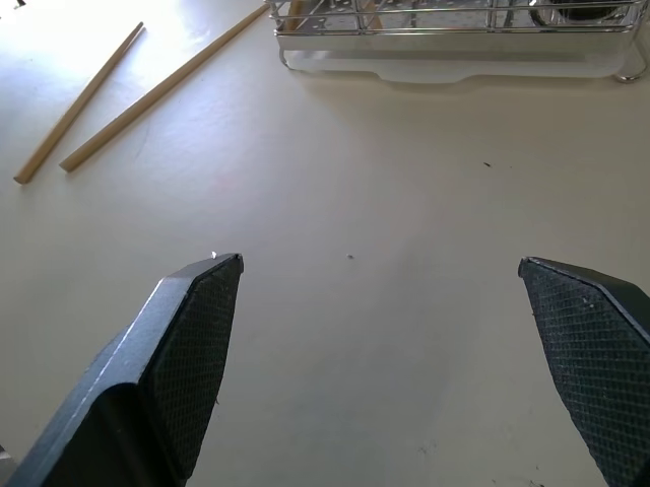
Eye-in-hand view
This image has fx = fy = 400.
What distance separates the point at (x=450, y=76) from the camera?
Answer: 23.1 cm
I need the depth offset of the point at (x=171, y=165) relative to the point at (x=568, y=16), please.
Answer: 5.2 cm
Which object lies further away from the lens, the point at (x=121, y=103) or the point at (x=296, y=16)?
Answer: the point at (x=121, y=103)
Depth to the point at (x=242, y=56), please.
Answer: 32.7 cm
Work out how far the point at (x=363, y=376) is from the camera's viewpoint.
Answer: 14.0 cm
